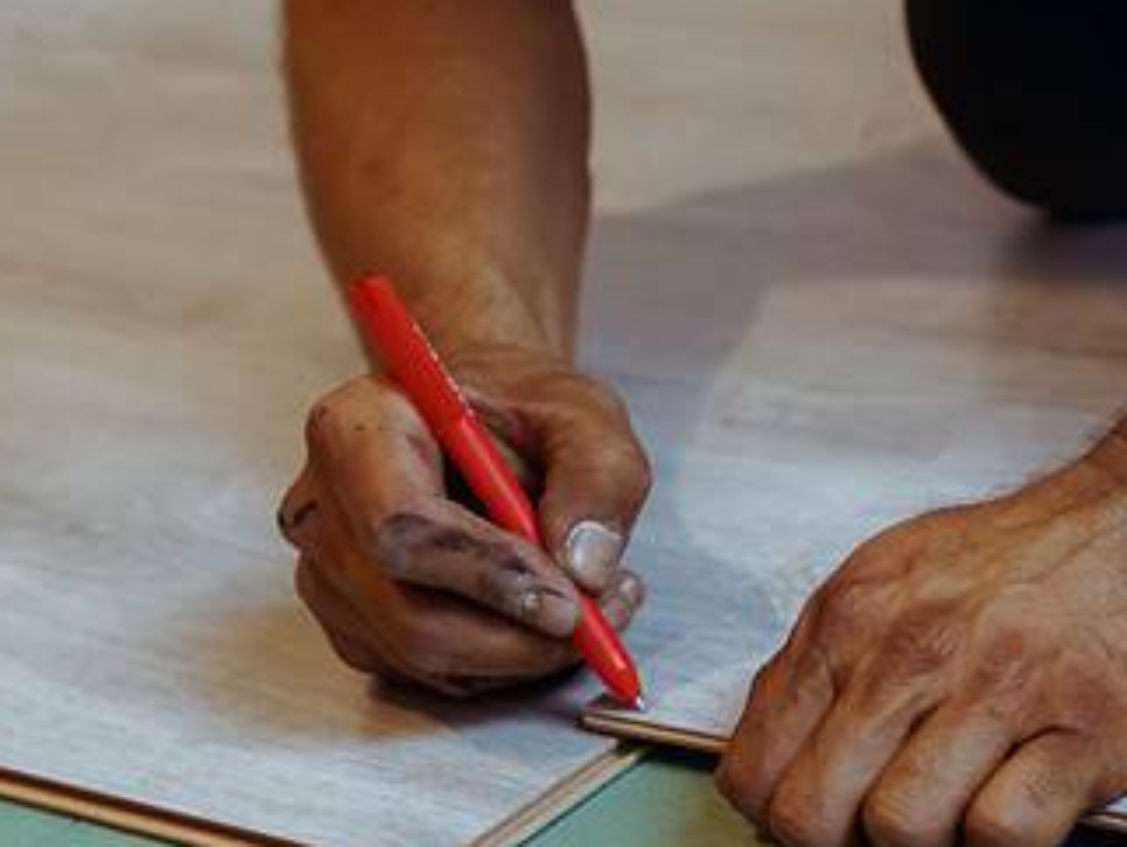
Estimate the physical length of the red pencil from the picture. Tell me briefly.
Lengthwise, the red pencil comes in at around 135mm.
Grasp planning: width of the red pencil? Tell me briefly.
The real-world width of the red pencil is close to 11mm.
